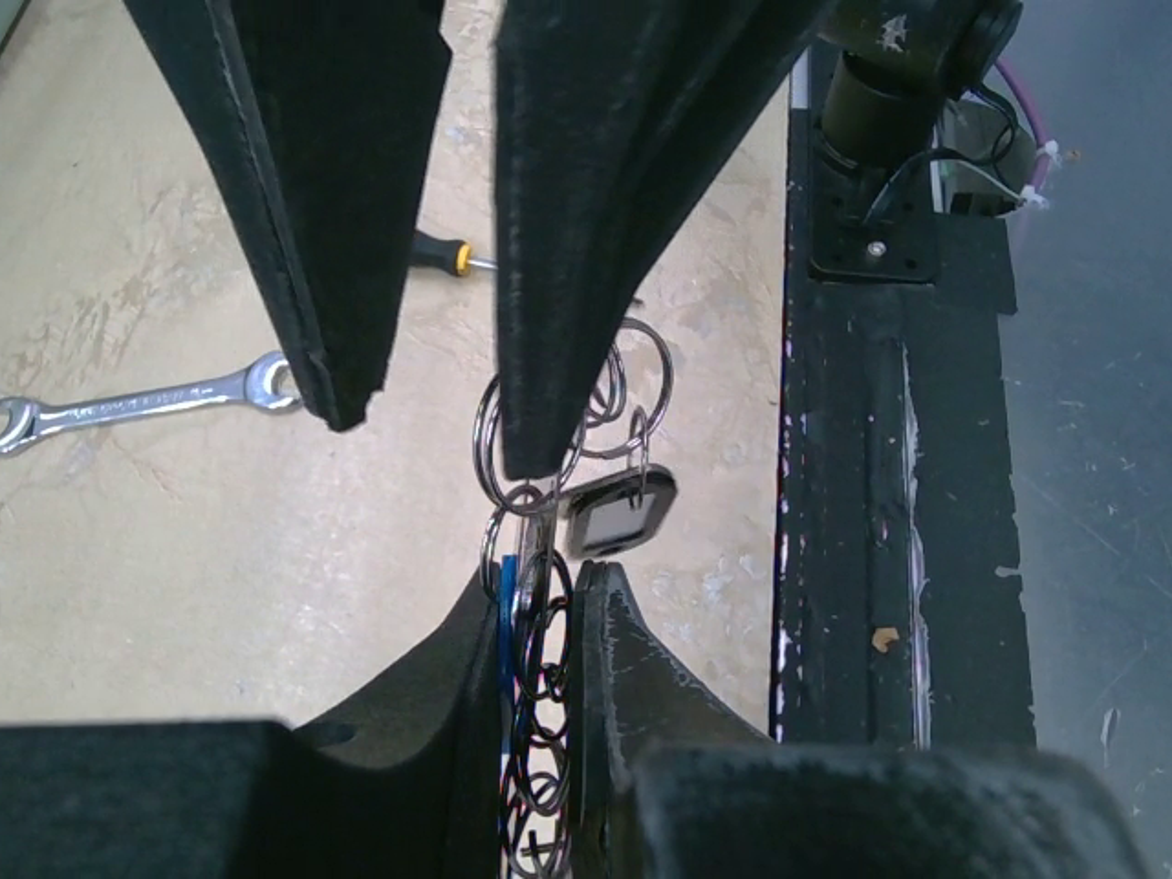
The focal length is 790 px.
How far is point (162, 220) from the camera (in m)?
0.46
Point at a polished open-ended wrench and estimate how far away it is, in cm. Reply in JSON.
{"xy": [41, 420], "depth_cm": 40.9}
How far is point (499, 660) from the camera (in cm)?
9.4
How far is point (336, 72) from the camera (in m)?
0.08
